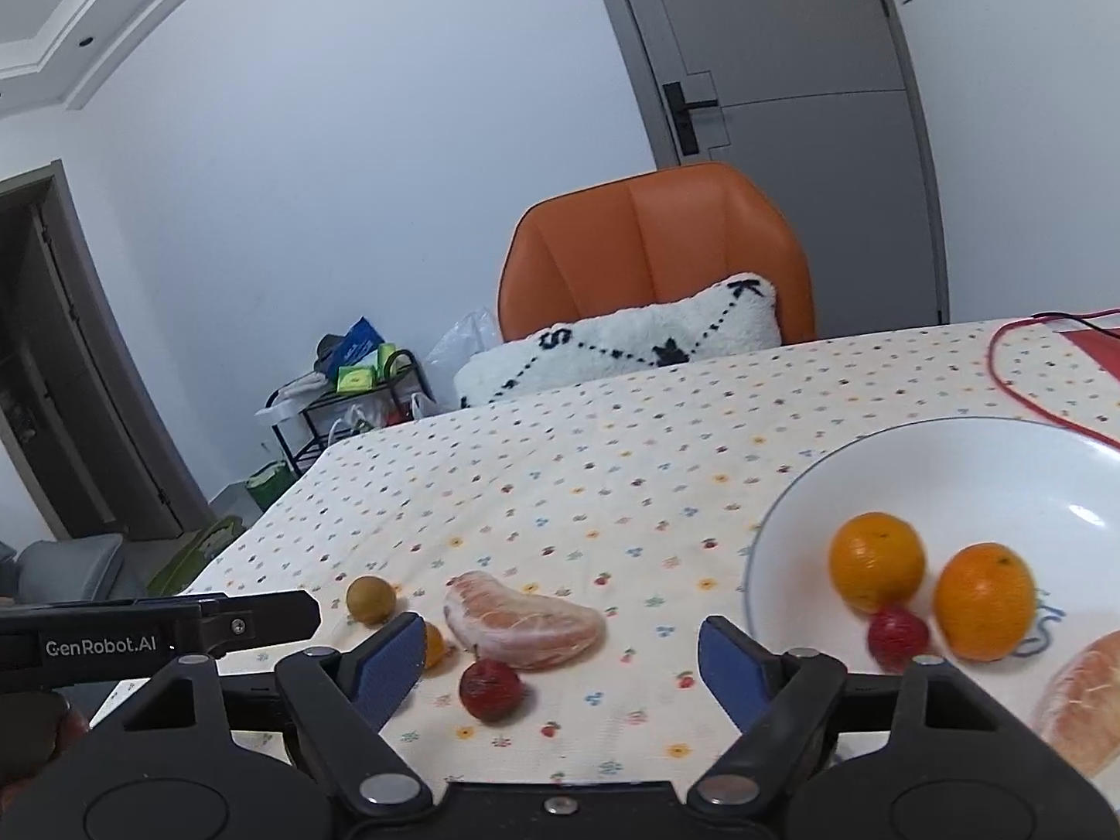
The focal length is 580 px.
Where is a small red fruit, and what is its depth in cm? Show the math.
Location: (490, 688)
Edge pixels: (467, 667), (513, 713)
Apparent size = √((513 − 467)² + (713 − 667)²) = 65 px
True size ≈ 2.6 cm
Distance = focal length × true size ÷ apparent size = 580 × 2.6 ÷ 65 = 23.2 cm
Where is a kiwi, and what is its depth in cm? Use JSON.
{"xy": [370, 597], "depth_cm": 29.7}
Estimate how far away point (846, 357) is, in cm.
41.7
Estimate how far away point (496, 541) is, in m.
0.34
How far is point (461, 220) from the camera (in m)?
1.77
